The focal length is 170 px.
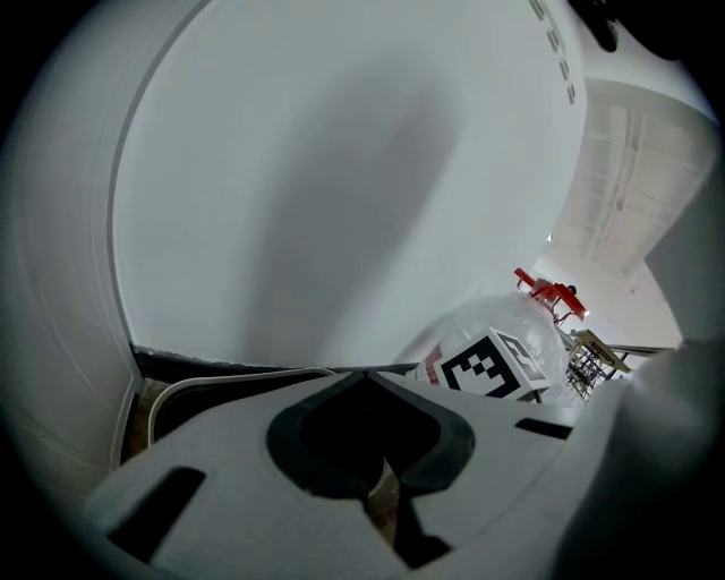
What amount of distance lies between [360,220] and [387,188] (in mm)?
56

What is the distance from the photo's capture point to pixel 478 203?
0.891 ft

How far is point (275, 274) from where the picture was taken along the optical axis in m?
0.21

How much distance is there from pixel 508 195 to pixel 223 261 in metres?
0.55

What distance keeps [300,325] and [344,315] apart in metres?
0.08

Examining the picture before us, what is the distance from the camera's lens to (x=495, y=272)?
0.44 metres

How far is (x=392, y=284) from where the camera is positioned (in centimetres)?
29.9

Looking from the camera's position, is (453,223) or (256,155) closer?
(256,155)

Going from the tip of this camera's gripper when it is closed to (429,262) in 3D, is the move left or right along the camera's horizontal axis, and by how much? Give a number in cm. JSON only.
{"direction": "right", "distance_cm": 12.1}

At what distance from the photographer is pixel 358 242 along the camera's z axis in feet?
0.76

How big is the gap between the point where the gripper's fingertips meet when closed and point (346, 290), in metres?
0.17

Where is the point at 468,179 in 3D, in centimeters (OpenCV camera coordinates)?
(18.5, -19.0, 23.5)

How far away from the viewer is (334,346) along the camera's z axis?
331 mm

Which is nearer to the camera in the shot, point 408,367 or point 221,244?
point 221,244

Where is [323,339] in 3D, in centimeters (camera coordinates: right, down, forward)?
(-7.0, 9.3, 30.7)

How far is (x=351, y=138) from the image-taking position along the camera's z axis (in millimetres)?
153

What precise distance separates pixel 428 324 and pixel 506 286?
41.9 centimetres

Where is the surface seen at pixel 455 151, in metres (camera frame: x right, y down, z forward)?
(0.146, -0.213, 0.199)

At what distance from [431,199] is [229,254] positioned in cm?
28.6

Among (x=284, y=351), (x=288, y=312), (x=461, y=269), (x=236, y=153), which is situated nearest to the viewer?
(x=236, y=153)

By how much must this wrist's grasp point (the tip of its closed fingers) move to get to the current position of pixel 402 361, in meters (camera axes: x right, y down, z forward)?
(0.121, 0.172, 0.387)

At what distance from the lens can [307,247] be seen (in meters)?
0.21

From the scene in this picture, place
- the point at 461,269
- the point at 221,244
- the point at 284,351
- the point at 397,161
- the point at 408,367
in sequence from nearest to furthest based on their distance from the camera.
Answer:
1. the point at 221,244
2. the point at 397,161
3. the point at 284,351
4. the point at 461,269
5. the point at 408,367

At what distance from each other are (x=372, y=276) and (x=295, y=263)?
0.12m

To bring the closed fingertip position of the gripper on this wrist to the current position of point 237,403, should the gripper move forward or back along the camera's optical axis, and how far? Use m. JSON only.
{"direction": "back", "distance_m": 0.051}

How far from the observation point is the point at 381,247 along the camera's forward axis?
248mm

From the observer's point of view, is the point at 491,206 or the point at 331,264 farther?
the point at 491,206
